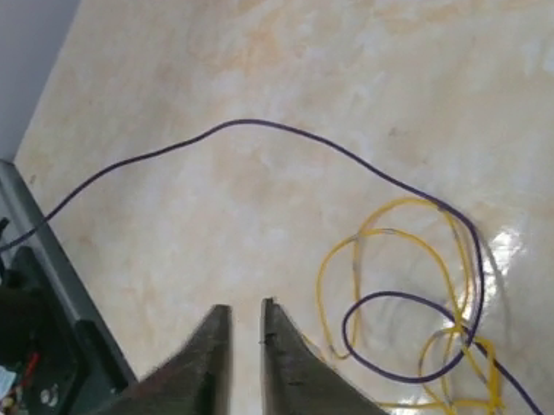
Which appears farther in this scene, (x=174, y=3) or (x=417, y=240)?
(x=174, y=3)

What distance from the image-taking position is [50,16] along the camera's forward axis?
65.3 centimetres

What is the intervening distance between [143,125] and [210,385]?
14.35 inches

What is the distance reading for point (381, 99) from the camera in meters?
0.265

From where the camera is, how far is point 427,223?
228 mm

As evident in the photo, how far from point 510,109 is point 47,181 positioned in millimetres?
454

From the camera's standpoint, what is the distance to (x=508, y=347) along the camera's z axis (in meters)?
0.191

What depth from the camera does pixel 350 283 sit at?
9.72 inches

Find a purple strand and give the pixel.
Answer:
(254,121)

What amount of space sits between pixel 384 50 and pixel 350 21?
1.33 inches

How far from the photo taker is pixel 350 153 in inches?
10.59

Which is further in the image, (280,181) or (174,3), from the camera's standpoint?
(174,3)

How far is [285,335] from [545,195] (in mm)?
125

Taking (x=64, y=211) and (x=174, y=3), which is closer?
(x=174, y=3)

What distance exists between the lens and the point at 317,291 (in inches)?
10.22

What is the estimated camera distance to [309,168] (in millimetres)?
286

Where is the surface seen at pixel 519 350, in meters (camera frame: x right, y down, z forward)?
(0.080, 0.047, 0.188)

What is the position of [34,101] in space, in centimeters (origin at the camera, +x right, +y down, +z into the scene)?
(-29.0, -12.7, 68.0)
